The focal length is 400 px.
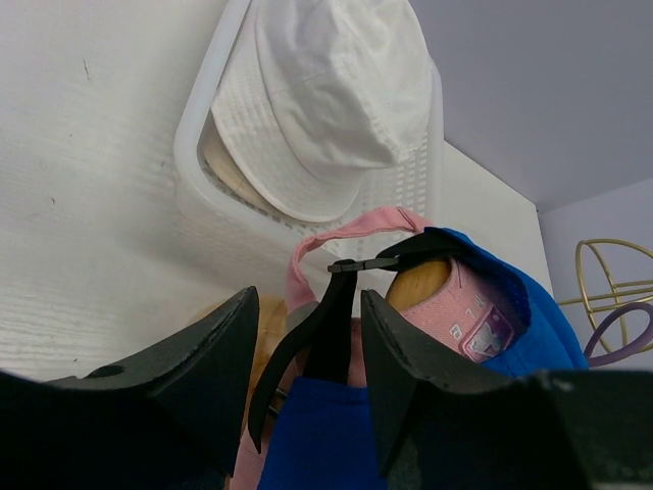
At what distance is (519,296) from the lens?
165 mm

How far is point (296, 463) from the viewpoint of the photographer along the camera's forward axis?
142 mm

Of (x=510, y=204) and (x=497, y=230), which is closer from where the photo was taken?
(x=497, y=230)

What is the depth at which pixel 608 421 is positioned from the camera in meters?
0.03

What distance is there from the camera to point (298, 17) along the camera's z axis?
1.019 feet

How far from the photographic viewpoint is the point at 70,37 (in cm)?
31.8

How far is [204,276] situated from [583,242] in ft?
2.62

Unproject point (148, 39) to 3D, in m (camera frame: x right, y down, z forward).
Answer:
(-0.162, -0.193, 0.365)

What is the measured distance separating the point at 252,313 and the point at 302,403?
41 millimetres

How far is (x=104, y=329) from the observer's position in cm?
27.7

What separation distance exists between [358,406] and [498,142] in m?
0.72

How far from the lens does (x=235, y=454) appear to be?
11.3 cm

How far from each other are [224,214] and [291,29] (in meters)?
0.17

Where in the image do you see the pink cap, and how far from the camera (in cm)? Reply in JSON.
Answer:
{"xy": [479, 306], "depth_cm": 16.3}

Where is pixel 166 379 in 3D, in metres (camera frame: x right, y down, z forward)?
(-0.027, 0.022, 0.068)

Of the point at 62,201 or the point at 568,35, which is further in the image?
the point at 568,35

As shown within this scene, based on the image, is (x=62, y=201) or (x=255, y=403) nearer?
(x=255, y=403)

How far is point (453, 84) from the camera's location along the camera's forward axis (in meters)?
0.60
